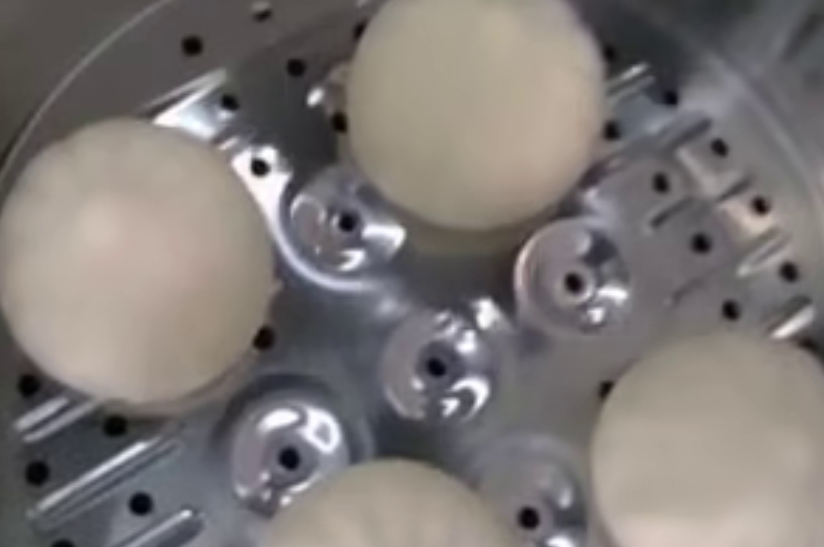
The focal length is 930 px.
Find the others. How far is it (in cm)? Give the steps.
Location: (131, 257)
Edge pixels: (50, 144), (208, 381)
Apparent size = √((208 − 50)² + (381 − 144)²) = 285 px
Real size ≈ 7.3 cm
Distance = focal length × real size / apparent size = 930 × 7.3 / 285 = 23.8 cm
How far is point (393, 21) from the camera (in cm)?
25.8
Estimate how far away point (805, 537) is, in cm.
23.5
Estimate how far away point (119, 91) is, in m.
0.280
